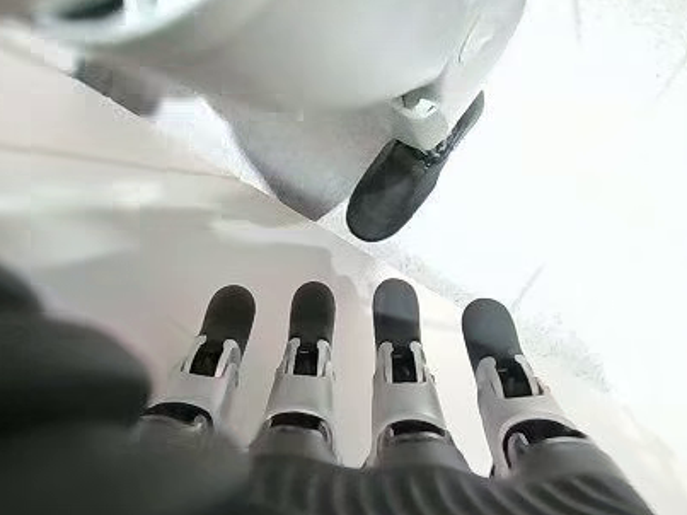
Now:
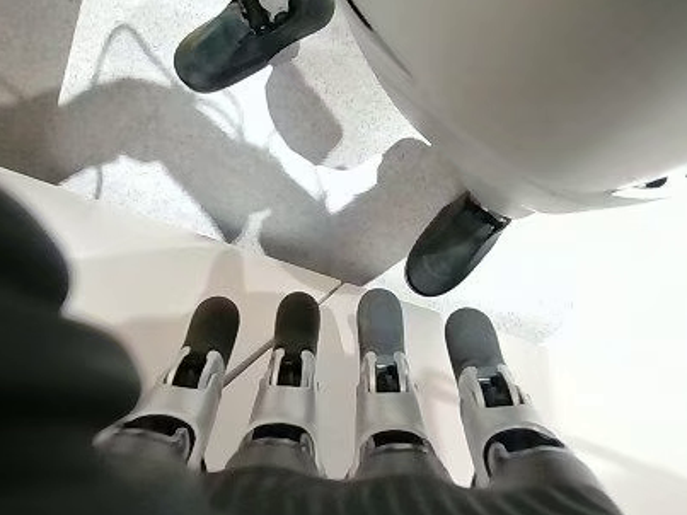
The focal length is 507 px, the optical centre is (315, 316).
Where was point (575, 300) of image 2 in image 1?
[471, 267]
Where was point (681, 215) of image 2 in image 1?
[594, 202]
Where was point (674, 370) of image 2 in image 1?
[549, 357]
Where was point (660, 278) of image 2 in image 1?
[558, 262]
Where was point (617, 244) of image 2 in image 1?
[525, 218]
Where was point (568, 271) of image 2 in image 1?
[471, 236]
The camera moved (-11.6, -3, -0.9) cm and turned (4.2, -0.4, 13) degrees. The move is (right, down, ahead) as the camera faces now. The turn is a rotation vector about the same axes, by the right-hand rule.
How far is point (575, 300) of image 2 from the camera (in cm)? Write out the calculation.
Match in image 1: (471, 267)
Lens distortion: small
With the camera's turn undone = (471, 267) rotated by (-4.2, 0.4, -13) degrees = (463, 270)
Parallax in x = 463 - 575 = -112 px
Pixels from centre = 463 - 315 = 148 px
Depth = (focal length × move right - pixels from centre × move ahead) / parallax = (507 × (-11.6) - 148 × (-0.9)) / (-112) = (-5881.2 - (-133.2)) / (-112) = -5748 / (-112) = 51.3 cm
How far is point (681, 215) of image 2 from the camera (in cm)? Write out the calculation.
Match in image 1: (594, 202)
Lens distortion: small
With the camera's turn undone = (594, 202) rotated by (-4.2, 0.4, -13) degrees = (565, 181)
Parallax in x = 565 - 681 = -116 px
Pixels from centre = 565 - 315 = 250 px
Depth = (focal length × move right - pixels from centre × move ahead) / parallax = (507 × (-11.6) - 250 × (-0.9)) / (-116) = (-5881.2 - (-225)) / (-116) = -5656.2 / (-116) = 48.8 cm
